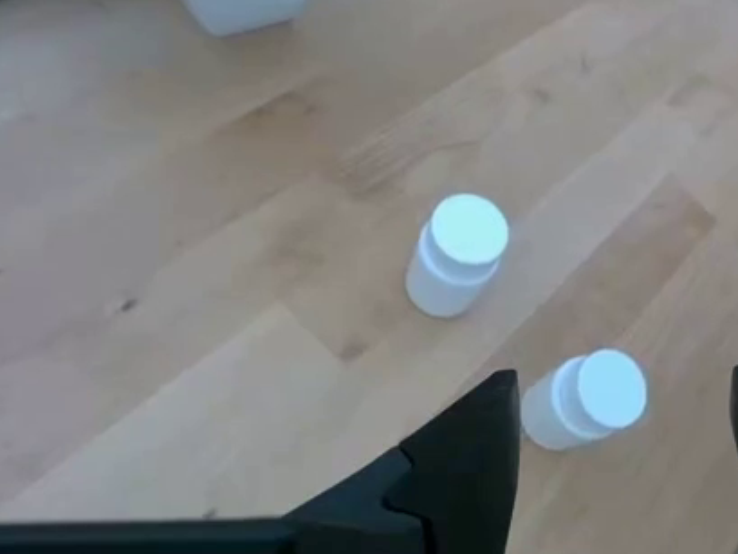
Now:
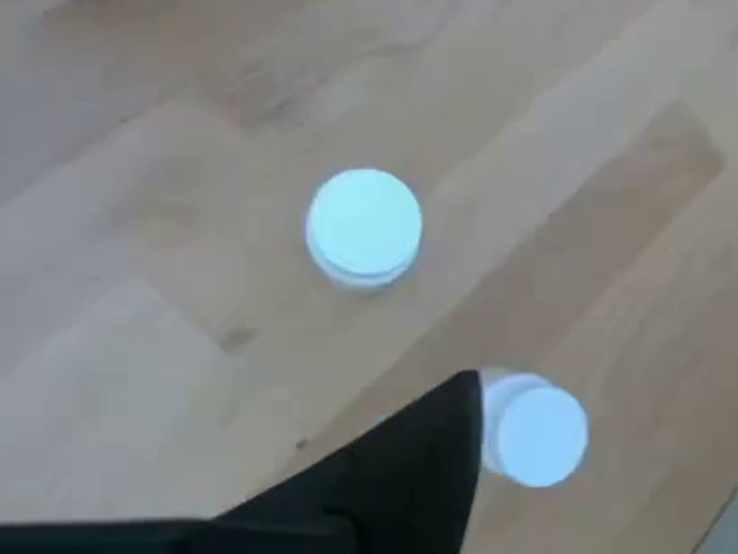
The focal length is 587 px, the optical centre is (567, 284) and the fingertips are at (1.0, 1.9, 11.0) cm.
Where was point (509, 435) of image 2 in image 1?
[588, 388]
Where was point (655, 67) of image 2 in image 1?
[652, 153]
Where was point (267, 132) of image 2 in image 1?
[370, 202]
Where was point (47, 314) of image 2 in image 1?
[208, 334]
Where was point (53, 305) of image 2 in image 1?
[213, 327]
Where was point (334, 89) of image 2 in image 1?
[418, 172]
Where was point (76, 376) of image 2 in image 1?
[228, 381]
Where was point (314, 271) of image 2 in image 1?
[407, 302]
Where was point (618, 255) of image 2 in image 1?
[642, 289]
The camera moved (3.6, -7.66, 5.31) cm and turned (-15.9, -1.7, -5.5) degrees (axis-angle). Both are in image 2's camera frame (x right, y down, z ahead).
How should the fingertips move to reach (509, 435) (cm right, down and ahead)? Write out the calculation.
In image 1: (588, 388)
Lens distortion: small
Corrected for the turn = (588, 388) rotated by (15.9, 1.7, 5.5) degrees = (603, 226)
Shift in y = 226 − 435 = -209 px
Pixels from centre = 226 − 284 = -58 px
Depth = (focal length × move down − pixels from centre × move ahead) ÷ shift = (587 × (-7.66) − (-58) × 5.31) ÷ (-209) = (-4496.42 − (-307.98)) ÷ (-209) = -4188.44 ÷ (-209) = 20.0 cm
Right of the camera = (x − centre x) × depth ÷ focal length = (509 − 567) × 20.0 ÷ 587 = -2.0 cm
Down from the camera = (y − centre y) × depth ÷ focal length = (435 − 284) × 20.0 ÷ 587 = 5.1 cm
From the fingertips = (right, down, depth) − fingertips = (-2.0, 5.1, 20.0) − (1.0, 1.9, 11.0) = (-3.0, 3.2, 9.0) cm
Would closing now pinch that exact spot? no
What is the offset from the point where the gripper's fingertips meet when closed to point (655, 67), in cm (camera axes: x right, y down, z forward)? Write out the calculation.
In image 1: (652, 153)
Lens distortion: small
Corrected for the turn = (652, 153) rotated by (15.9, 1.7, 5.5) degrees = (702, -24)
Shift in y = -24 − 67 = -91 px
Pixels from centre = -24 − 284 = -308 px
Depth = (focal length × move down − pixels from centre × move ahead) ÷ shift = (587 × (-7.66) − (-308) × 5.31) ÷ (-91) = (-4496.42 − (-1635.48)) ÷ (-91) = -2860.94 ÷ (-91) = 31.4 cm
Right of the camera = (x − centre x) × depth ÷ focal length = (655 − 567) × 31.4 ÷ 587 = 4.7 cm
Down from the camera = (y − centre y) × depth ÷ focal length = (67 − 284) × 31.4 ÷ 587 = -11.6 cm
From the fingertips = (right, down, depth) − fingertips = (4.7, -11.6, 31.4) − (1.0, 1.9, 11.0) = (3.7, -13.5, 20.4) cm
Would closing now pinch that exact spot? no
